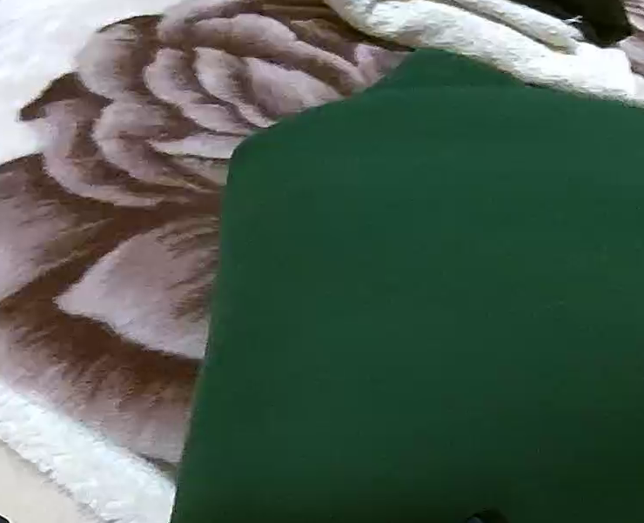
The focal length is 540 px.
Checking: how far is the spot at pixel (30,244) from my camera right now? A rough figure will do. 26 centimeters
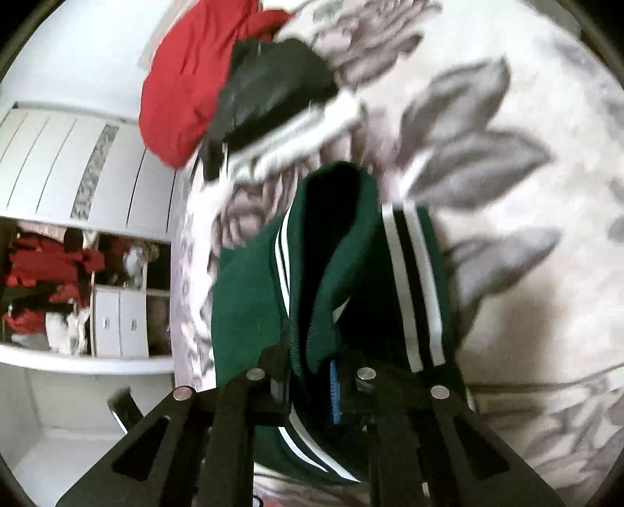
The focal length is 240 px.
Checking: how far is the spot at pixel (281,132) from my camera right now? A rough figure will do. 33 centimeters
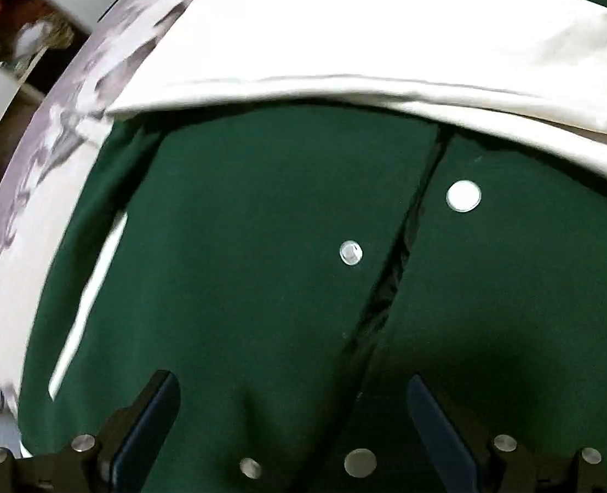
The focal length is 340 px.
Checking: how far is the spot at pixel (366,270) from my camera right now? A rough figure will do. 14 centimeters
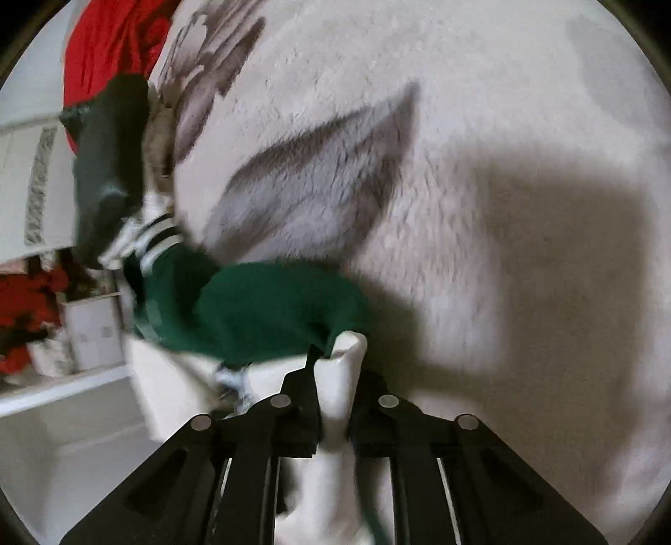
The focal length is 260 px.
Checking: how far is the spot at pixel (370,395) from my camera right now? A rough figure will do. 8 centimeters
